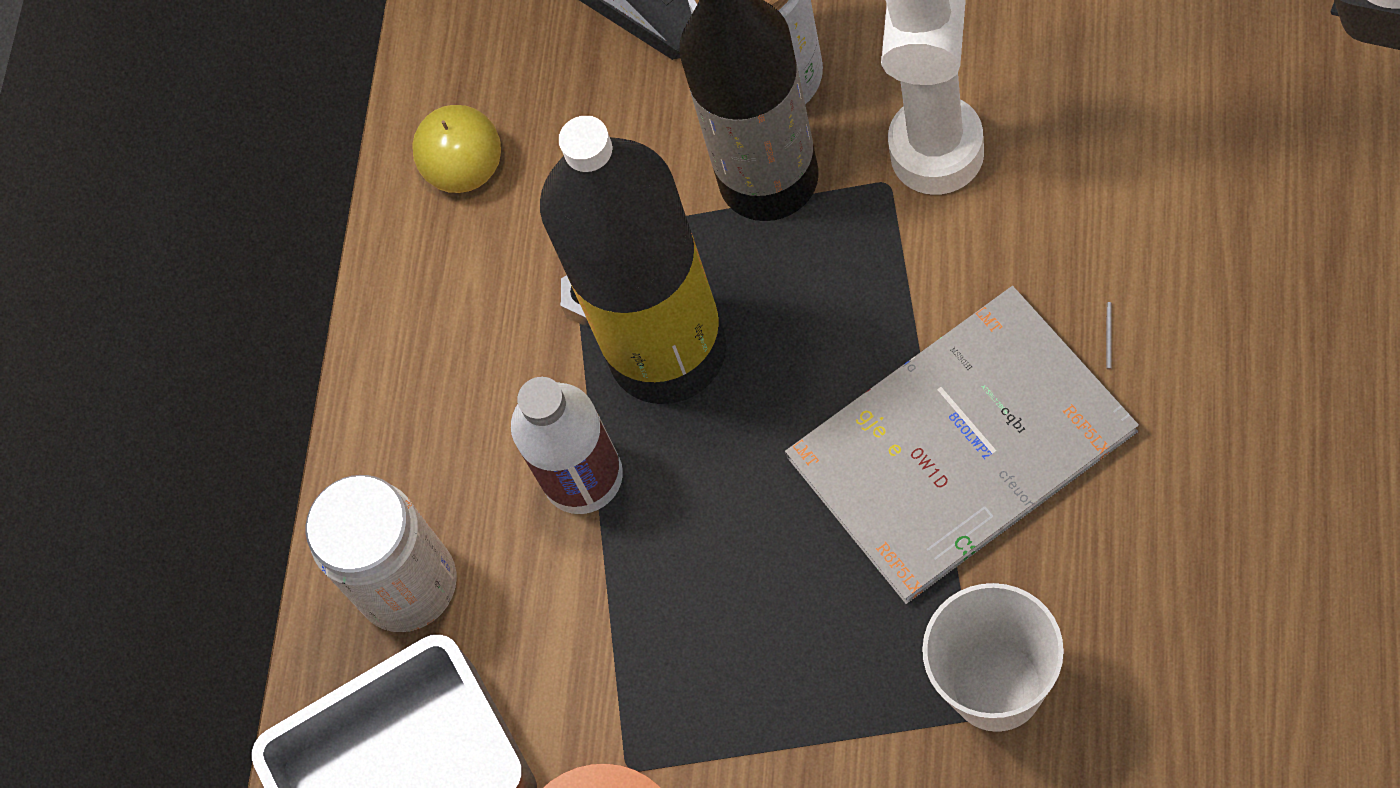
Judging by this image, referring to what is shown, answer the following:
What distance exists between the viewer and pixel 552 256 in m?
1.683

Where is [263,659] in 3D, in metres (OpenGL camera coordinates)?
(-0.399, -0.243, -2.050)

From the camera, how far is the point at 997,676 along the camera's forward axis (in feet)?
4.922

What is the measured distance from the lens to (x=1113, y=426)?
1.549 meters

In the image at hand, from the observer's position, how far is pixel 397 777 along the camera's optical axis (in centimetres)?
153.7

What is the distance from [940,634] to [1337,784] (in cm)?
27.2

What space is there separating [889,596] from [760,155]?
321 mm

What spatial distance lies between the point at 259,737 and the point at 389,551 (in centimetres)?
16.7

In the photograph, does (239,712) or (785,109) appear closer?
(785,109)

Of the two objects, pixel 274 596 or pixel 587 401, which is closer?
pixel 587 401

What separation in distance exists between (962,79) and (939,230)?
12.8 cm

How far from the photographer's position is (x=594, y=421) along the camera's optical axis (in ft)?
4.960

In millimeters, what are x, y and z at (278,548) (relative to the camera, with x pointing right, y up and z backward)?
(-391, -143, -2079)

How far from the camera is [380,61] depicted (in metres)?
1.775

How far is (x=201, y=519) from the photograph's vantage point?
6.225 feet

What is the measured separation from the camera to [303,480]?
5.382ft

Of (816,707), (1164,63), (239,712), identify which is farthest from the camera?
(239,712)
